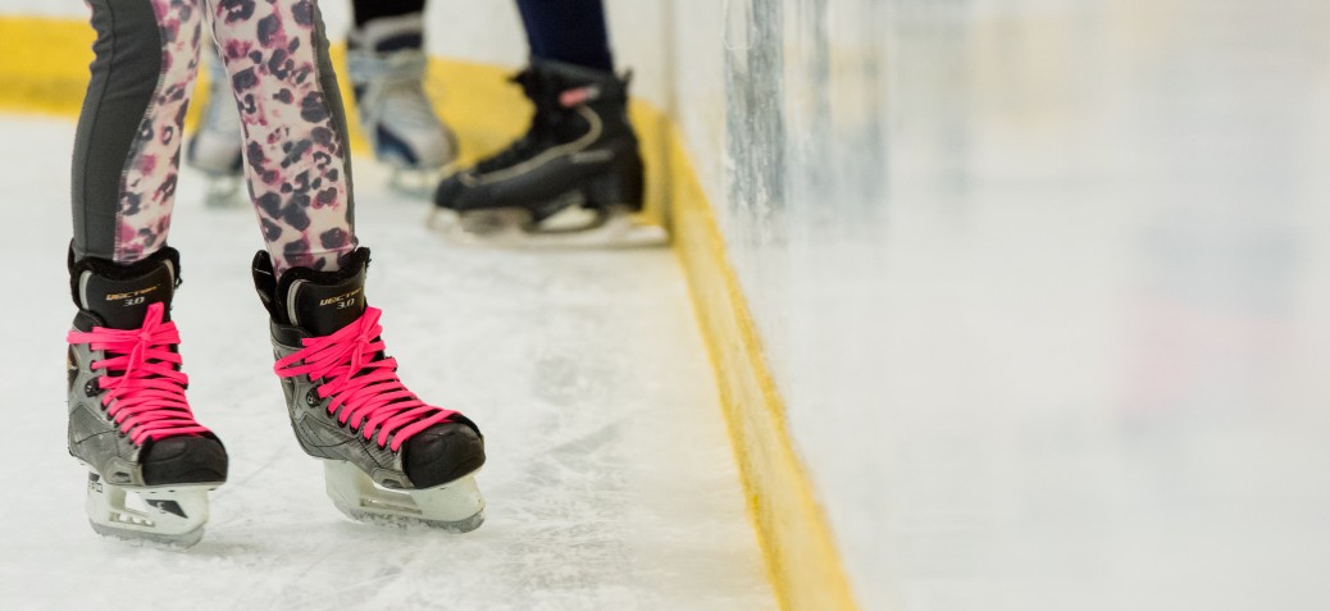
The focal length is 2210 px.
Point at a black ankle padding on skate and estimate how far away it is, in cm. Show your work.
Position in the image: (313, 293)
Edges: (258, 292), (363, 293)
Apparent size = √((363 − 258)² + (293 − 292)²) = 105 px
Physical size ≈ 9.5 cm
Depth = focal length × physical size ÷ apparent size = 2210 × 9.5 ÷ 105 = 200.0 cm
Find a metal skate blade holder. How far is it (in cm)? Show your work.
Position in the image: (405, 502)
Edges: (327, 488), (483, 513)
Apparent size = √((483 − 327)² + (513 − 488)²) = 158 px
Physical size ≈ 14.6 cm
Depth = focal length × physical size ÷ apparent size = 2210 × 14.6 ÷ 158 = 204.2 cm
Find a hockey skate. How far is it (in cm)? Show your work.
Position in the image: (137, 406)
Edges: (110, 263), (162, 542)
Apparent size = √((162 − 110)² + (542 − 263)²) = 284 px
Physical size ≈ 25.5 cm
Depth = focal length × physical size ÷ apparent size = 2210 × 25.5 ÷ 284 = 198.4 cm
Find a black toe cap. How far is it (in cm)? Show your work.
Position in the image: (183, 461)
Edges: (140, 463), (224, 459)
Apparent size = √((224 − 140)² + (463 − 459)²) = 84 px
Physical size ≈ 7.5 cm
Depth = focal length × physical size ÷ apparent size = 2210 × 7.5 ÷ 84 = 197.3 cm
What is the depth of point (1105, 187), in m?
1.18
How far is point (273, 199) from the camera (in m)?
1.97
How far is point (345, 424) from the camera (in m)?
2.01
